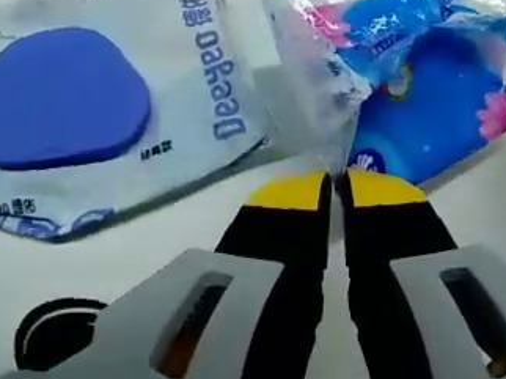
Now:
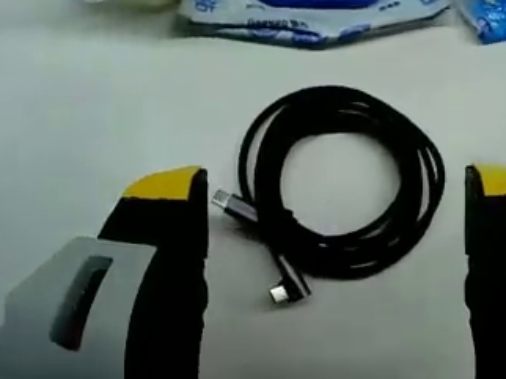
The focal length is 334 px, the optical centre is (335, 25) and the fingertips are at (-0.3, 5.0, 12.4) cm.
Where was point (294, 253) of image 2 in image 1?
out of view
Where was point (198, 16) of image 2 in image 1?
out of view
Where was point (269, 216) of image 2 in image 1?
out of view
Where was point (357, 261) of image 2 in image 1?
out of view
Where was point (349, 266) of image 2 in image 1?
out of view
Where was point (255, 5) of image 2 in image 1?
out of view
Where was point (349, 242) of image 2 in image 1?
out of view
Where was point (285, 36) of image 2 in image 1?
[11, 228]
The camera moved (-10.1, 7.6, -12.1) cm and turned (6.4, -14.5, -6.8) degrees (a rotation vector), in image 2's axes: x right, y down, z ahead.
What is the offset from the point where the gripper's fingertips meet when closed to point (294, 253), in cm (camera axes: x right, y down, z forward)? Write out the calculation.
In image 1: out of view, so can't triangulate
Depth by eye ≈ 13.2 cm
Right of the camera ≈ -1.9 cm
Down from the camera ≈ 11.0 cm
Offset = (right, down, depth) − fingertips = (-1.9, 11.0, 13.2) − (-0.3, 5.0, 12.4) = (-1.6, 6.0, 0.8) cm
Between the fingers? no
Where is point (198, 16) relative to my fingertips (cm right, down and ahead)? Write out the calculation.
In image 1: out of view, so can't triangulate
Depth by eye ≈ 21.2 cm
Right of the camera ≈ -9.2 cm
Down from the camera ≈ -0.6 cm
Offset = (right, down, depth) − fingertips = (-9.2, -0.6, 21.2) − (-0.3, 5.0, 12.4) = (-8.9, -5.6, 8.8) cm
Between the fingers? no
